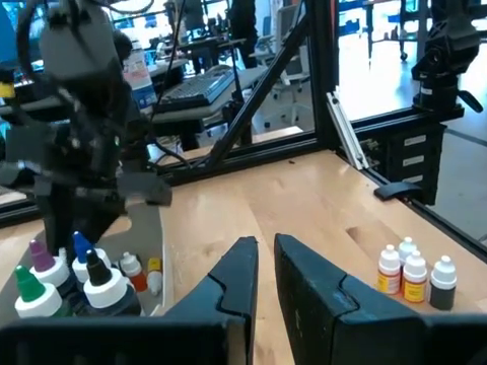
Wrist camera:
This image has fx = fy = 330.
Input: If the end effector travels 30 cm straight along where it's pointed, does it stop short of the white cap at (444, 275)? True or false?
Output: False.
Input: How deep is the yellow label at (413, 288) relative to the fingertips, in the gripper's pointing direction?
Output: 0.137 m.
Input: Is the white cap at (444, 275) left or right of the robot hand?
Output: Right.
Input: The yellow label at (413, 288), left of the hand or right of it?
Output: Right.
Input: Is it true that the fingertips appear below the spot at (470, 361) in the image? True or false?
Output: False.
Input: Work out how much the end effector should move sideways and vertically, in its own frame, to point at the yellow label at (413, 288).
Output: 0.145 m to the right, 0.122 m down.
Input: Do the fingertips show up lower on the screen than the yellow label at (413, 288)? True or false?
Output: False.
